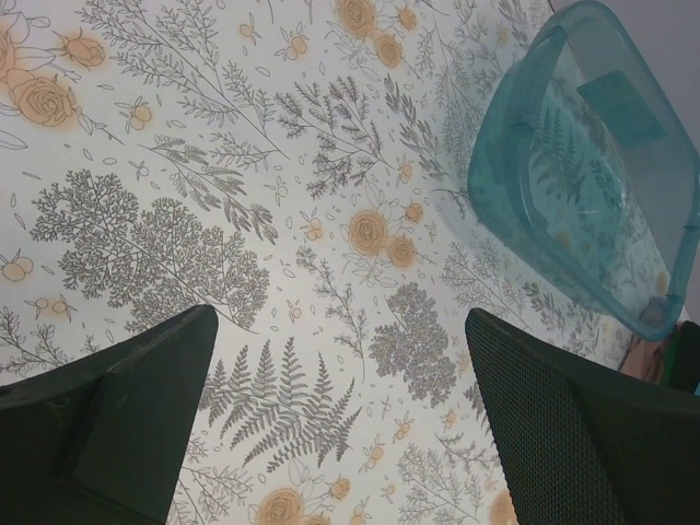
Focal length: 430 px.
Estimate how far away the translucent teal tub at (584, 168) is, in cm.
49.1
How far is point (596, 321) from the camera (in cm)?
57.4
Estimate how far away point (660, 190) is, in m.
0.57
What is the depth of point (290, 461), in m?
0.34
